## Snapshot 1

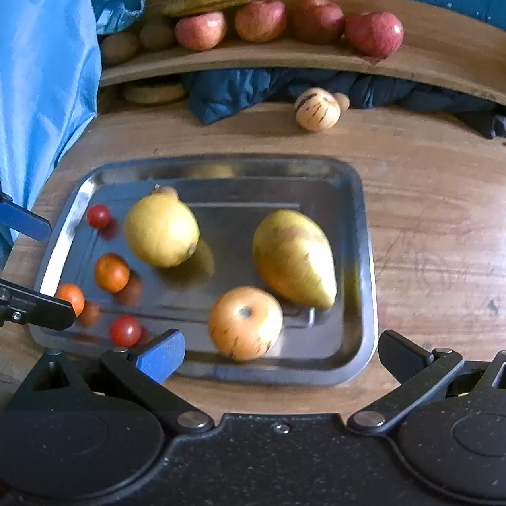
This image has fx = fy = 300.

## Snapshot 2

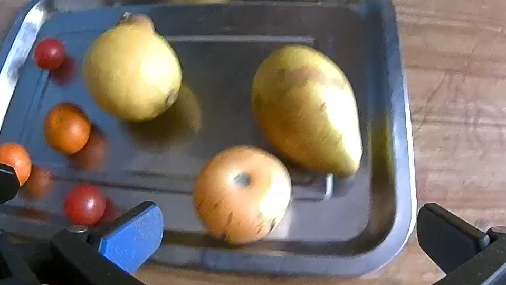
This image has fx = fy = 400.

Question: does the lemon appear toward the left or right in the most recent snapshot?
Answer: left

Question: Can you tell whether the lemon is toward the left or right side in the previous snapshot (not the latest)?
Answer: left

